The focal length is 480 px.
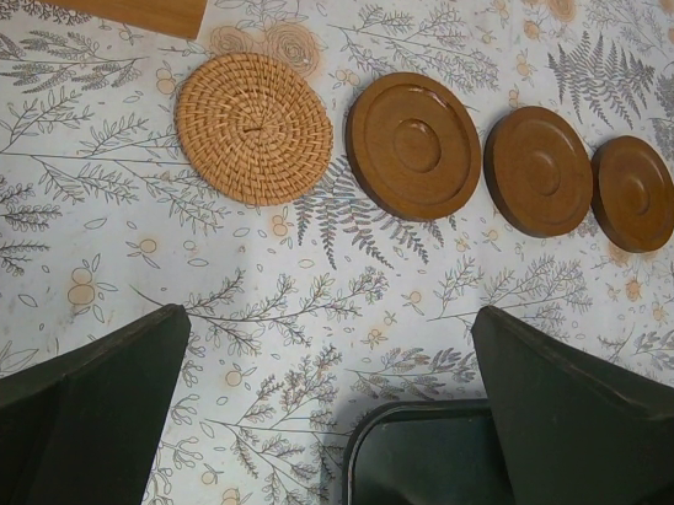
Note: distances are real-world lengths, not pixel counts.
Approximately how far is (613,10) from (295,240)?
1.402 feet

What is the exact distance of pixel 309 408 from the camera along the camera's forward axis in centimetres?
29.1

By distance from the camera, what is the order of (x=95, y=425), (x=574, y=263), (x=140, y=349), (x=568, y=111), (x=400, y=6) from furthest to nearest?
(x=568, y=111) > (x=574, y=263) > (x=400, y=6) > (x=140, y=349) > (x=95, y=425)

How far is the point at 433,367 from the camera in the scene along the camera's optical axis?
0.331 meters

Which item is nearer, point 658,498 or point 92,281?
point 658,498

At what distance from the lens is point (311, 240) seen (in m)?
0.309

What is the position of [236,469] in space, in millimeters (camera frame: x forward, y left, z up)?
(269, 57, -123)

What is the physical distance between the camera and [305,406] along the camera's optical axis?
0.290m

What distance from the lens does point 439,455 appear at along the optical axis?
1.052 feet

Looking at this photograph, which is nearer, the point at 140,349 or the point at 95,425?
the point at 95,425

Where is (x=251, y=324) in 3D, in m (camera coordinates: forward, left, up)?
(0.285, 0.051, -0.043)

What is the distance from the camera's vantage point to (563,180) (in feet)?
1.307

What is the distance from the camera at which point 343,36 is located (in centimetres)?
34.2

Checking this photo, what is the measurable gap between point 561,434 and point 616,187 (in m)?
0.402

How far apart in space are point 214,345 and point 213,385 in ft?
0.072

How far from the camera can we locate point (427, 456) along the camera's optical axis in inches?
12.47

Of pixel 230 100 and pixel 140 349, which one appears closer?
pixel 140 349

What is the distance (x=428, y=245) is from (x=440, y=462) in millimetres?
149

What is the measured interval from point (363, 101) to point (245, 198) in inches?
4.30

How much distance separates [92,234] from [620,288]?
420 mm

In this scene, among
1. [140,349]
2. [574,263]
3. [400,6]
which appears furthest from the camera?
[574,263]

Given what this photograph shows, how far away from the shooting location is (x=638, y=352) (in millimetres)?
419

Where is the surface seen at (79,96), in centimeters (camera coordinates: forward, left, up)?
(26.5, 14.3, 8.7)
